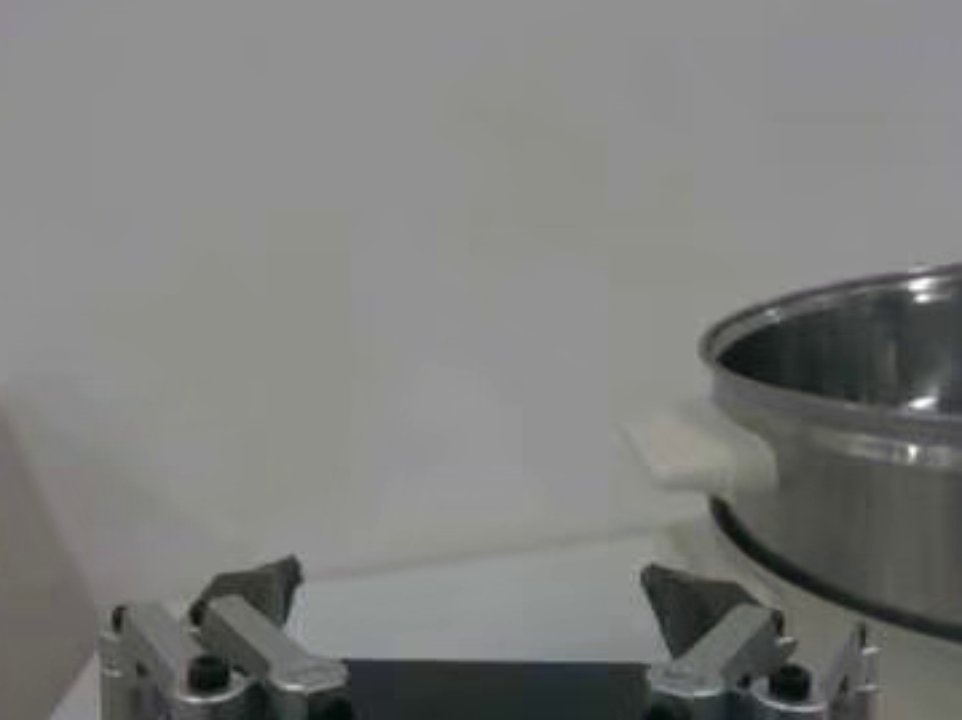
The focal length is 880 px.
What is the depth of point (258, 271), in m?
0.67
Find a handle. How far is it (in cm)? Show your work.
Pixel: (700, 453)
Opposite edges: (633, 448), (767, 448)
Size in pixels = 767 - 633 = 134 px
True size ≈ 5.3 cm
Depth = focal length × true size / size in pixels = 880 × 5.3 / 134 = 34.8 cm
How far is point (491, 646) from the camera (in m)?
0.59
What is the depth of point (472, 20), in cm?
63.3
